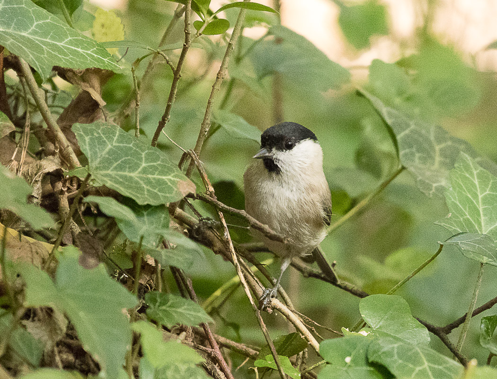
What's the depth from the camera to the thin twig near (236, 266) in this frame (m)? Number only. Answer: 0.244
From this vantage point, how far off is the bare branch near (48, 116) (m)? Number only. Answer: 0.249
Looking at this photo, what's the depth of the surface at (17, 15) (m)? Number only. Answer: 0.230
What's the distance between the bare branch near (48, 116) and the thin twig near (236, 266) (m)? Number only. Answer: 0.097
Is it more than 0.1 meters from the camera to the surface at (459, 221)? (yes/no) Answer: Yes
